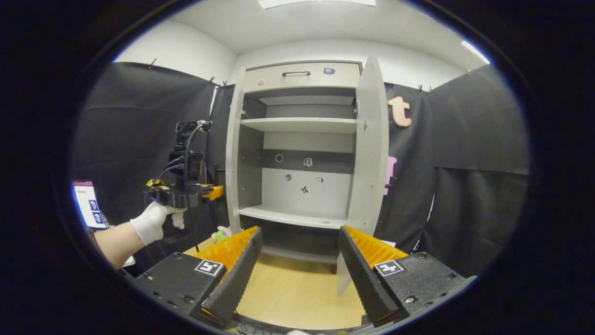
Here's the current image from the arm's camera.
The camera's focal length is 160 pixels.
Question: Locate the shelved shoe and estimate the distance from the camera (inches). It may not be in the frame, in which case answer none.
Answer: none

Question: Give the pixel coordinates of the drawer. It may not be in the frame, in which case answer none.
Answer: column 298, row 73

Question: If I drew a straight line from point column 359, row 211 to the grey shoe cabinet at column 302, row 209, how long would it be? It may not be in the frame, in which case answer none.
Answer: 20.6 inches.

